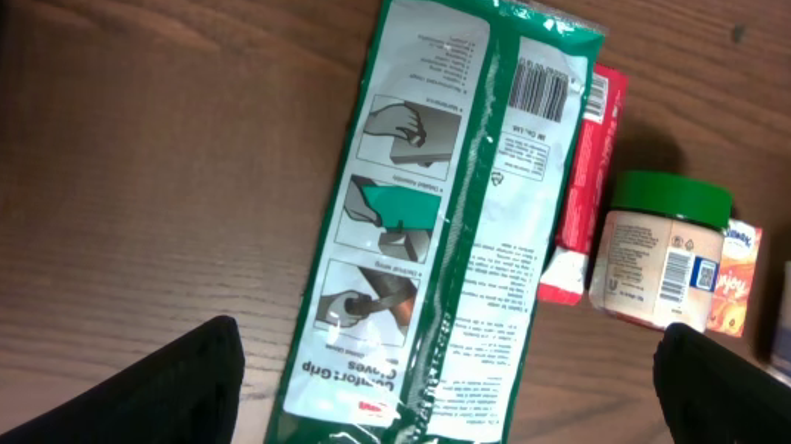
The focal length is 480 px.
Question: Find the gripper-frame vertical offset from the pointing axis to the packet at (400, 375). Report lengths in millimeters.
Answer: Shift 141 millimeters down.

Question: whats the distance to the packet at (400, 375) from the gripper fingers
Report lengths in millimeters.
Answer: Around 187 millimeters, I'd say.

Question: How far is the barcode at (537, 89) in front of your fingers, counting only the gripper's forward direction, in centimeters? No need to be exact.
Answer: 21 centimeters from the fingertips.

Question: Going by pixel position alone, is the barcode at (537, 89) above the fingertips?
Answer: Yes.

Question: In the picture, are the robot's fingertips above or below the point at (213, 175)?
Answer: In the picture, the robot's fingertips are below the point at (213, 175).

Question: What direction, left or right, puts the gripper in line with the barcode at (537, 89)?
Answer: I'd say right.

